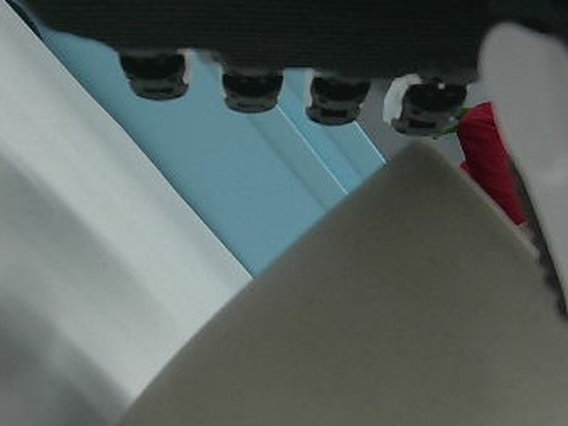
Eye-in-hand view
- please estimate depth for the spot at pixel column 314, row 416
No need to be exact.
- ~14 centimeters
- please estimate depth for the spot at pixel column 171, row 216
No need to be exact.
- ~45 centimeters
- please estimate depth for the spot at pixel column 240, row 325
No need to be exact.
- ~15 centimeters
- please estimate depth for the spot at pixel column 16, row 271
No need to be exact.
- ~22 centimeters
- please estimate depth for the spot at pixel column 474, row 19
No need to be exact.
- ~9 centimeters
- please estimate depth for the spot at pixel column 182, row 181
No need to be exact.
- ~52 centimeters
